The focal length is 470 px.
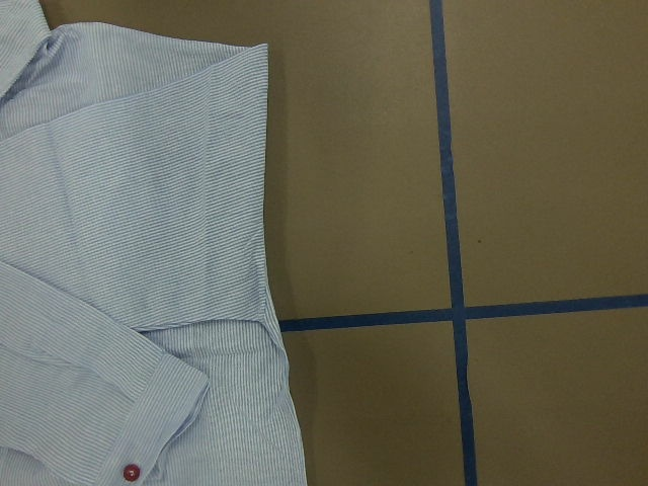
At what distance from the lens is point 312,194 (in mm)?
383

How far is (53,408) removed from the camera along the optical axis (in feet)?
1.290

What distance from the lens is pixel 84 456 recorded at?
0.388m

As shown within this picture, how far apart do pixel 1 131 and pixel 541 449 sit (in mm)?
517

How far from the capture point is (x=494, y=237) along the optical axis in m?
0.374

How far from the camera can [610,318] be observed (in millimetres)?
368

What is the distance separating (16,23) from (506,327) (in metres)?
0.476

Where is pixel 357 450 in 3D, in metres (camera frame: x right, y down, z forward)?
(0.026, 0.169, 0.379)

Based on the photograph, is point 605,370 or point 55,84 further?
point 55,84

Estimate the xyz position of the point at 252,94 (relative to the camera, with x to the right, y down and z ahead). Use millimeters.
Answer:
(-59, -119, 379)

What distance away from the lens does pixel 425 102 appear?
1.243 ft

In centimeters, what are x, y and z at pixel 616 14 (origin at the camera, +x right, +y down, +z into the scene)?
(23.1, -18.1, 37.0)

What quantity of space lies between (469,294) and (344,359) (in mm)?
113

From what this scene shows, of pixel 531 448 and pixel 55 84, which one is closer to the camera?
pixel 531 448

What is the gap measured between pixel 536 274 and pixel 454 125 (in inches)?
5.37

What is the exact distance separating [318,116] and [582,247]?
235 millimetres

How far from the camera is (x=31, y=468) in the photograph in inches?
15.36

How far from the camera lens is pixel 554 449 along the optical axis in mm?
370

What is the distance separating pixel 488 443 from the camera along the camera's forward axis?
14.67 inches

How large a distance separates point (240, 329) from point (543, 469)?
0.265 meters

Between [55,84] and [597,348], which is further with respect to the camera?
[55,84]
